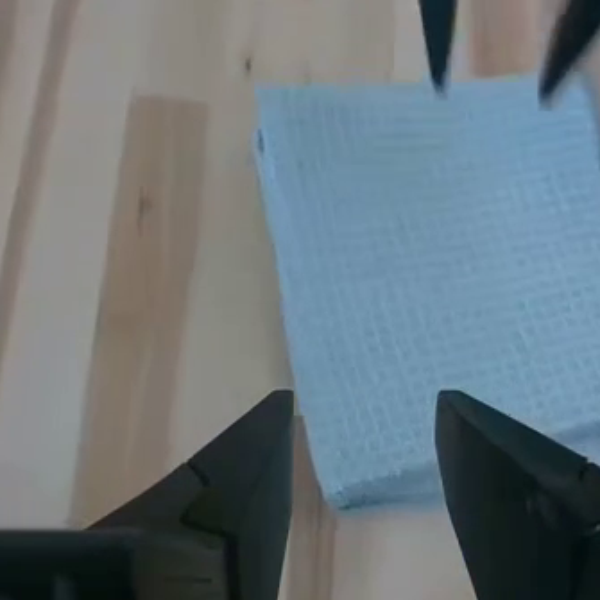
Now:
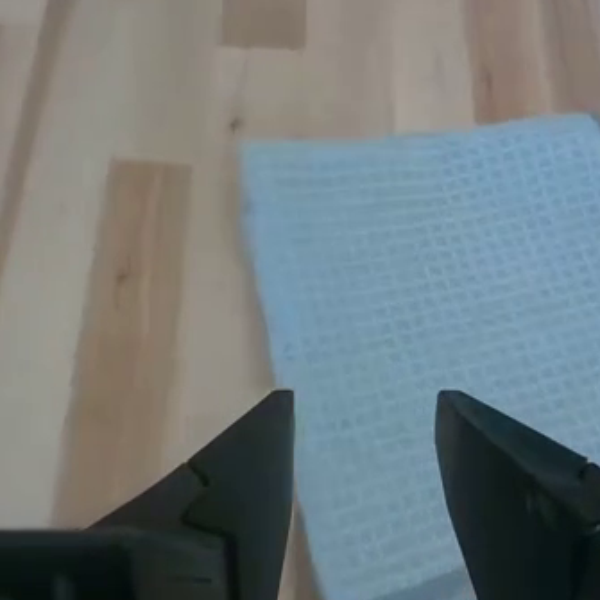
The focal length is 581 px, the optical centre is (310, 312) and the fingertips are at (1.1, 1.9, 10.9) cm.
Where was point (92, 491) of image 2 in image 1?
[116, 400]
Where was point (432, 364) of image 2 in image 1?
[420, 292]
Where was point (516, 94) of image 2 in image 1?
[512, 48]
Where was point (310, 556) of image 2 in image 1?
[309, 450]
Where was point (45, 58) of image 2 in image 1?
out of view
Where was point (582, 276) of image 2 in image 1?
[559, 221]
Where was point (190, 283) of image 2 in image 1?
[207, 214]
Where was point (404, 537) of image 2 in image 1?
[388, 437]
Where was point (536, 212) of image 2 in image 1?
[521, 163]
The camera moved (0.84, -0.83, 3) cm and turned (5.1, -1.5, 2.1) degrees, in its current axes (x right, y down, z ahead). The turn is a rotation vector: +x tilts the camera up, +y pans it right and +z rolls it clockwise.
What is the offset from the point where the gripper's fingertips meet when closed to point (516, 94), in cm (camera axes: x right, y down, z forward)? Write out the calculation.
Same point in image 1: (512, 48)
Lens distortion: small
Without the rotation = (512, 48) rotated by (-5.1, 1.5, -2.1) degrees = (513, 99)
Parallax in y = 99 - 94 = 5 px, too small to triangulate
Estimated depth: about 30.5 cm
Right of the camera = (x - centre x) * depth / focal length = (516 - 310) * 30.5 / 581 = 10.8 cm
Down from the camera = (y - centre y) * depth / focal length = (94 - 312) * 30.5 / 581 = -11.4 cm
From the fingertips = (right, down, depth) - fingertips = (10.8, -11.4, 30.5) - (1.1, 1.9, 10.9) = (9.7, -13.3, 19.6) cm
Would closing now pinch that exact spot? no
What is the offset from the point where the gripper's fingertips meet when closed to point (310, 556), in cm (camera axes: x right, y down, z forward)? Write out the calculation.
Same point in image 1: (309, 450)
Lens distortion: small
Without the rotation = (309, 450) rotated by (-5.1, 1.5, -2.1) degrees = (331, 506)
Parallax in y = 506 - 556 = -50 px
Pixels from centre = 506 - 312 = 194 px
Depth = (focal length * move down - pixels from centre * move ahead) / parallax = (581 * (-0.83) - 194 * 3) / (-50) = (-482.23 - 582) / (-50) = -1064.23 / (-50) = 21.3 cm
Right of the camera = (x - centre x) * depth / focal length = (310 - 310) * 21.3 / 581 = 0.0 cm
Down from the camera = (y - centre y) * depth / focal length = (556 - 312) * 21.3 / 581 = 8.9 cm
From the fingertips = (right, down, depth) - fingertips = (0.0, 8.9, 21.3) - (1.1, 1.9, 10.9) = (-1.1, 7.0, 10.4) cm
Would closing now pinch that exact spot? no
